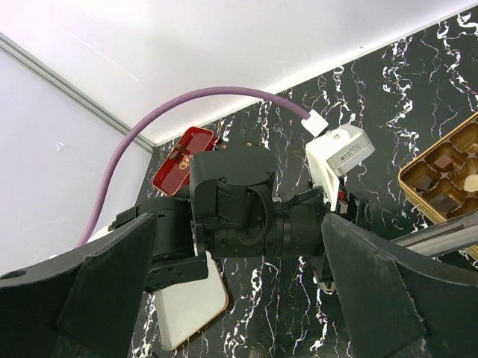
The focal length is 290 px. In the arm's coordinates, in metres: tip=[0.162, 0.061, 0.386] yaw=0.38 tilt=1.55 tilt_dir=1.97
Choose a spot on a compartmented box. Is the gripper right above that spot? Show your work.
Compartmented box: at (438, 182)
Going straight down, the gripper lands at: (406, 336)
Error right in the picture: about 0.115 m
Error up in the picture: about 0.185 m
Picture right, in the arm's axes = (cos(yaw), sin(yaw)) = (cos(0.38), sin(0.38)) = (0.929, 0.371)
Picture up, in the arm's axes = (-sin(yaw), cos(yaw)) = (-0.371, 0.929)
Move = error right * picture right + error up * picture up = 0.115 * (0.929, 0.371) + 0.185 * (-0.371, 0.929) = (0.038, 0.215) m
Target = tip + move = (0.162, 0.061) + (0.038, 0.215) = (0.200, 0.276) m
Distance to move = sqrt(0.038^2 + 0.215^2) = 0.218 m
Lined up (within 0.02 m)? 0.218 >= 0.02, so no
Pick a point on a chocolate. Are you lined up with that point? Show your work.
Chocolate: at (442, 201)
Going straight down, the gripper lands at: (406, 336)
Error right in the picture: about 0.108 m
Error up in the picture: about 0.156 m
Picture right, in the arm's axes = (cos(yaw), sin(yaw)) = (cos(0.38), sin(0.38)) = (0.929, 0.371)
Picture up, in the arm's axes = (-sin(yaw), cos(yaw)) = (-0.371, 0.929)
Move = error right * picture right + error up * picture up = 0.108 * (0.929, 0.371) + 0.156 * (-0.371, 0.929) = (0.042, 0.185) m
Target = tip + move = (0.162, 0.061) + (0.042, 0.185) = (0.204, 0.246) m
Distance to move = sqrt(0.042^2 + 0.185^2) = 0.190 m
Lined up (within 0.02 m)? 0.190 >= 0.02, so no
